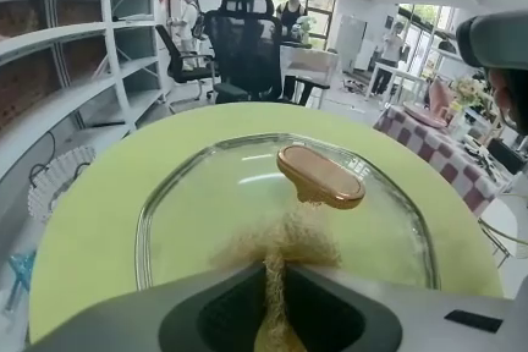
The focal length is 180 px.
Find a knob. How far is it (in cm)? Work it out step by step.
Position in the image: (319, 176)
Endpoints: (278, 157), (358, 204)
Apparent size = sqrt((358 - 278)^2 + (204 - 157)^2) = 93 px
Physical size: about 6.8 cm
Distance = focal length * physical size / apparent size = 180 * 6.8 / 93 = 13.2 cm
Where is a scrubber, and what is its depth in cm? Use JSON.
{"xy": [285, 238], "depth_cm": 11.1}
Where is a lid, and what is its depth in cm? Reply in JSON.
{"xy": [199, 220], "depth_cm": 16.9}
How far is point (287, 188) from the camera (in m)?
0.21
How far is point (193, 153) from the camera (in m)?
0.25
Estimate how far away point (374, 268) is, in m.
0.15
